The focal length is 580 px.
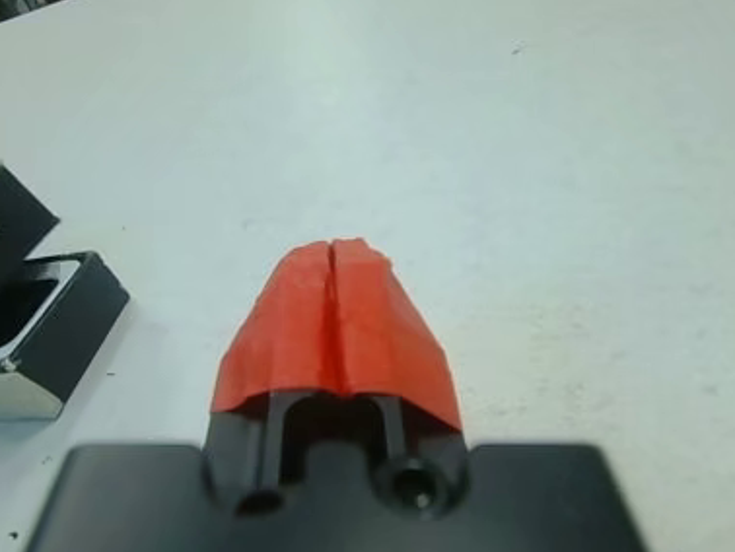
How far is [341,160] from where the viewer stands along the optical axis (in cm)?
21.5

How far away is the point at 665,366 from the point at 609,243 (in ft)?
0.126

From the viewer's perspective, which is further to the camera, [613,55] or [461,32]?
[461,32]

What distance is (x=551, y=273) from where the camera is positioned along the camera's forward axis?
0.463ft

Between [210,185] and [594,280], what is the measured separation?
0.155 metres

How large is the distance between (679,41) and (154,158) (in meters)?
0.215

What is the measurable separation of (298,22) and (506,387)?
0.956ft

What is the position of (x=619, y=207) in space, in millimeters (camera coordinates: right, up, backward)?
(63, 17, -152)

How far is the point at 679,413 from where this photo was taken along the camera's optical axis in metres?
0.106

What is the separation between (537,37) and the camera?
23.9 centimetres

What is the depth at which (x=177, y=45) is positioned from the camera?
38.8cm

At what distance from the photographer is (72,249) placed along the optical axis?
22.8cm

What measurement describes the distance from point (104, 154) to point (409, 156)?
0.176 meters

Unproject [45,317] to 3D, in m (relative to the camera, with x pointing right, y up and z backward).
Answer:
(-0.090, -0.012, -0.157)

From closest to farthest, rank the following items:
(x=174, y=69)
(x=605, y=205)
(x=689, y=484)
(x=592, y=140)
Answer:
(x=689, y=484), (x=605, y=205), (x=592, y=140), (x=174, y=69)

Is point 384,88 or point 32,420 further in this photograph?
point 384,88

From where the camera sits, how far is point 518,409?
115 millimetres

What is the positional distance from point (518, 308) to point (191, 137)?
0.196 meters

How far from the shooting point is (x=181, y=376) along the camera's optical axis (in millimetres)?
153

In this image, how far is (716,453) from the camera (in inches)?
3.88

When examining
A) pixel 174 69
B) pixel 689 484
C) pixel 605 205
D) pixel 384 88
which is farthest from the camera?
pixel 174 69

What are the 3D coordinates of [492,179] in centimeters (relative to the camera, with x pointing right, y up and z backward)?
(3.7, 2.8, -17.7)

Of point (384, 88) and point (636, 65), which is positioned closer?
point (636, 65)
